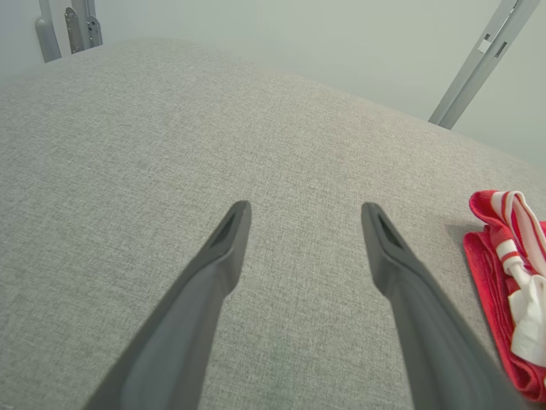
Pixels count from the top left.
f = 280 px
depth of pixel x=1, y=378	0.130 m
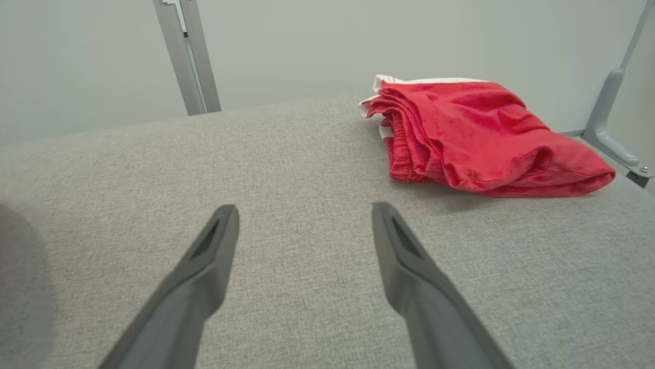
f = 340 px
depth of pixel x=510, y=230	0.245 m
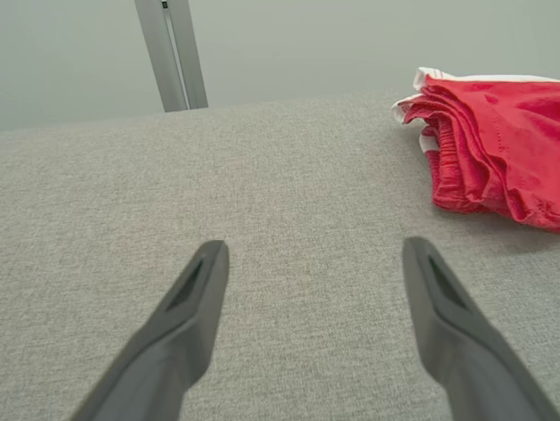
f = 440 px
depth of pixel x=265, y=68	0.727 m
